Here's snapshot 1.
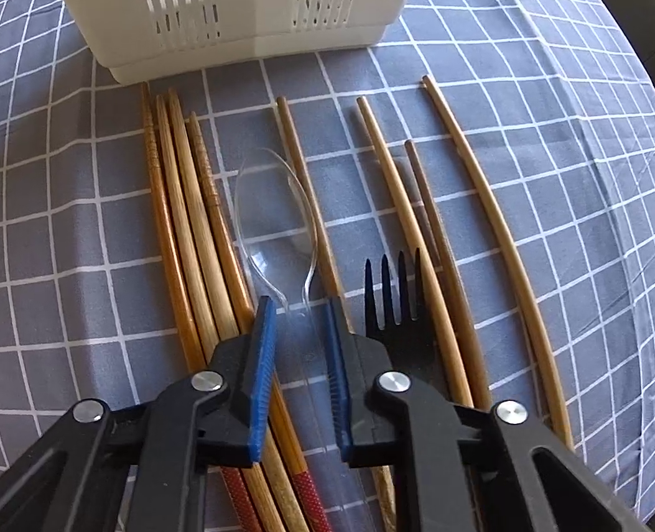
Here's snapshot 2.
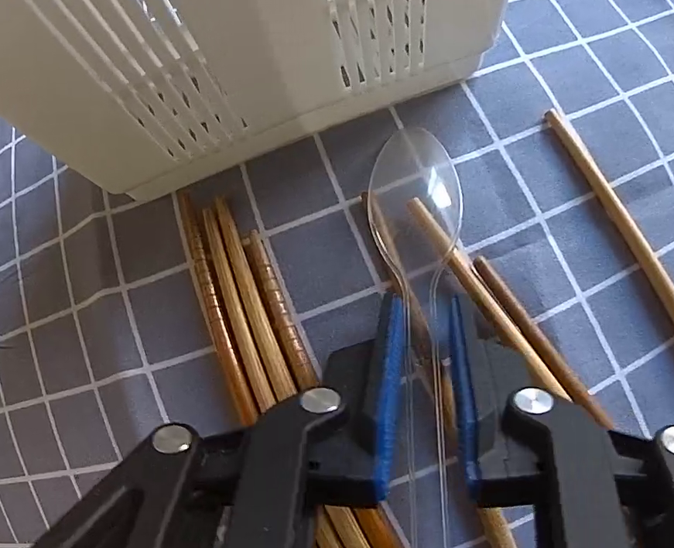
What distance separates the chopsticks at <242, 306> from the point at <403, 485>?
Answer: About 7.1 centimeters
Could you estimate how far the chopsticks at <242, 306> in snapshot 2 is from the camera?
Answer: About 14.4 centimeters
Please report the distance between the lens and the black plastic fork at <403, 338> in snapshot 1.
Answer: About 14.2 centimeters
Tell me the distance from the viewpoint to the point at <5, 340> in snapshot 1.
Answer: About 11.6 centimeters
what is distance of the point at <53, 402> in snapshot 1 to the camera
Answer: About 11.7 centimeters
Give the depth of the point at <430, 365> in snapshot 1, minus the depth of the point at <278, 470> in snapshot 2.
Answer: 7.2 centimeters
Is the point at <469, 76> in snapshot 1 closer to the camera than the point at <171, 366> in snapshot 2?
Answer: No
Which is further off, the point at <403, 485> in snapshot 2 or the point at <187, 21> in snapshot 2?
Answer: The point at <403, 485> in snapshot 2
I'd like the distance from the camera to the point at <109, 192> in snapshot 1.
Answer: About 13.3 centimeters
